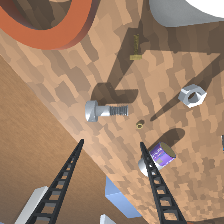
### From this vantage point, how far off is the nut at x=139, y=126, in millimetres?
182 millimetres.

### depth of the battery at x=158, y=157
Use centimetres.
17.8 centimetres.

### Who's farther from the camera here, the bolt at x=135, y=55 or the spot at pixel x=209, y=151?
The spot at pixel x=209, y=151.

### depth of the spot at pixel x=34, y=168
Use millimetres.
1688 millimetres.

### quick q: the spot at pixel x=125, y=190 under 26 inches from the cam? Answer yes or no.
Yes.

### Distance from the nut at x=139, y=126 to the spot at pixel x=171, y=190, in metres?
0.223 metres.

